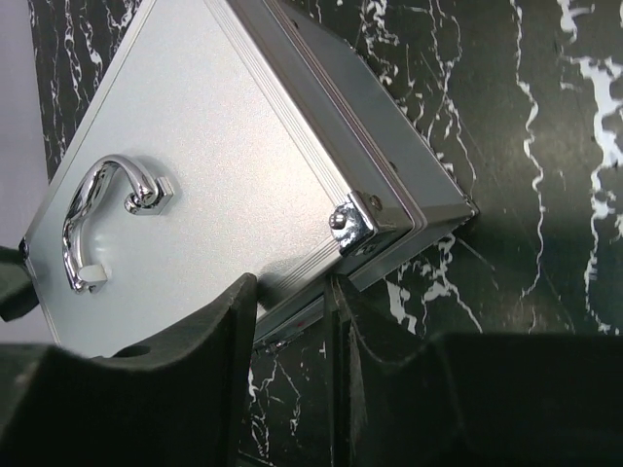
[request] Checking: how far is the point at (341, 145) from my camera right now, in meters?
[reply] Looks like 0.143 meters.
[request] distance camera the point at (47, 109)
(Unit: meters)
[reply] Roughly 0.578 meters from the viewpoint.
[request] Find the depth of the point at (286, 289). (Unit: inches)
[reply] 5.8 inches from the camera.
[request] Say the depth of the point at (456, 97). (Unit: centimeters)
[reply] Estimated at 25.2 centimeters.
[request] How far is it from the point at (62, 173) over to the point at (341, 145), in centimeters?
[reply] roughly 18.8 centimeters
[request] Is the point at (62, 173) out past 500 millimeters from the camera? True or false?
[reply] false
